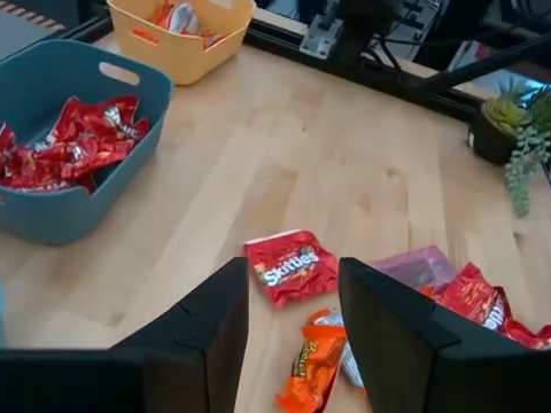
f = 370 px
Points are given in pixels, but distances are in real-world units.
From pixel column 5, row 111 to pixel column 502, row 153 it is 62 centimetres.
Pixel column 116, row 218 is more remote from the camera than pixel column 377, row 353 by 26 centimetres.
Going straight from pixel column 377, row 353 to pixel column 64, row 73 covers 43 centimetres.
